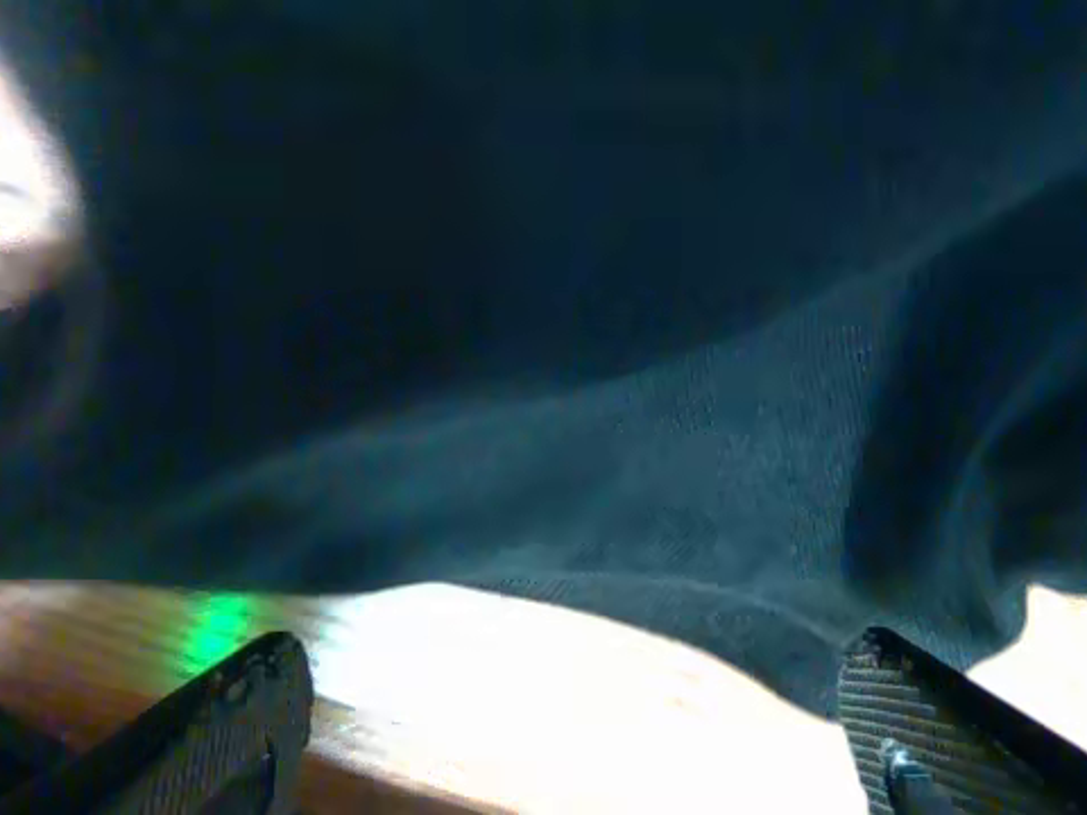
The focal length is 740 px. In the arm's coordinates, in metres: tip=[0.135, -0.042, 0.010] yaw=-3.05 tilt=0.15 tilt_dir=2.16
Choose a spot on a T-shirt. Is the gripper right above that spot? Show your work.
T-shirt: pixel (725, 324)
Spot straight below the gripper: (561, 530)
Offset right in the image: about 0.021 m
Offset up in the image: about 0.036 m
Image right, in the arm's axes = (cos(yaw), sin(yaw)) = (cos(-3.05), sin(-3.05)) = (-0.996, -0.091)
Image up, in the arm's axes = (-sin(yaw), cos(yaw)) = (0.091, -0.996)
Move = offset right * image right + offset up * image up = 0.021 * (-0.996, -0.091) + 0.036 * (0.091, -0.996) = (-0.018, -0.038) m
Goal = tip + move = (0.135, -0.042) + (-0.018, -0.038) = (0.117, -0.080) m
Length of the move = sqrt((-0.018)^2 + (-0.038)^2) = 0.042 m
Lined up (within 0.02 m)? 0.042 >= 0.02, so no
